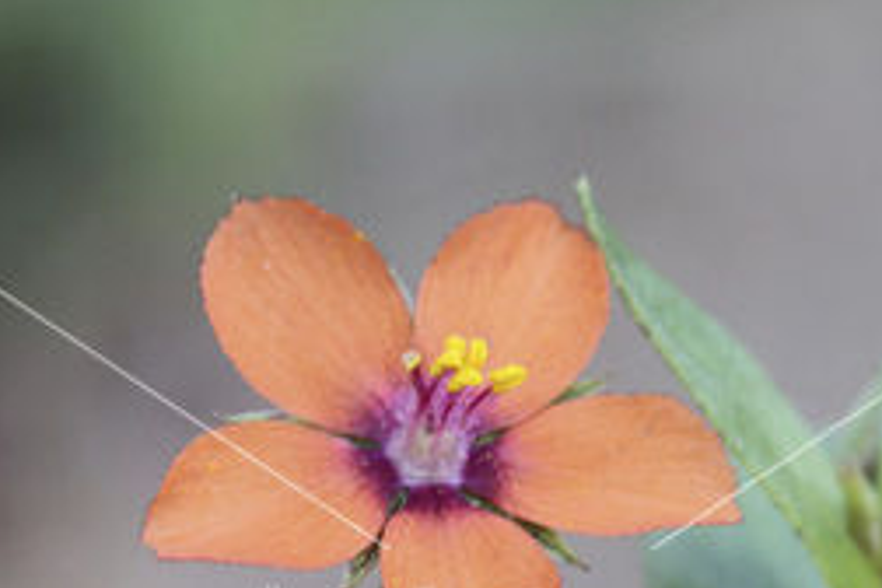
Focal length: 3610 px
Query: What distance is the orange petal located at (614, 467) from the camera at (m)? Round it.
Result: About 0.07 m.
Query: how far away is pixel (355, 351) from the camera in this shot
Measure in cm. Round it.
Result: About 7 cm.
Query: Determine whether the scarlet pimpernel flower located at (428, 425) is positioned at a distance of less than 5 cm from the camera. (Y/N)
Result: N.
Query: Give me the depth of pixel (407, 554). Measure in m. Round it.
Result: About 0.07 m.
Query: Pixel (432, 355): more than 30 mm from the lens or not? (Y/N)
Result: Y.
